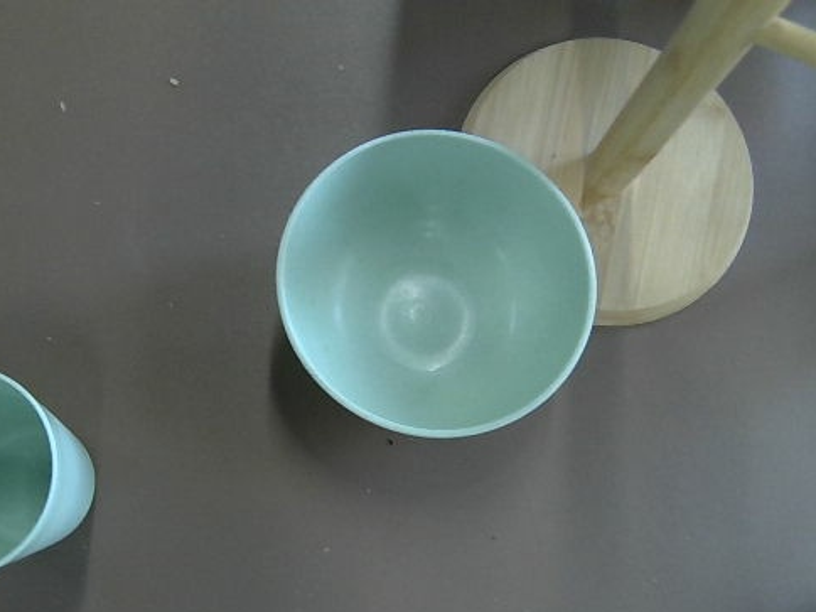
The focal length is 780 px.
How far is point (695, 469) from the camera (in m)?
0.377
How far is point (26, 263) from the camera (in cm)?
37.9
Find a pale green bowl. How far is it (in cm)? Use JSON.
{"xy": [435, 268], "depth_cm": 38.0}
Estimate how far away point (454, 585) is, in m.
0.362
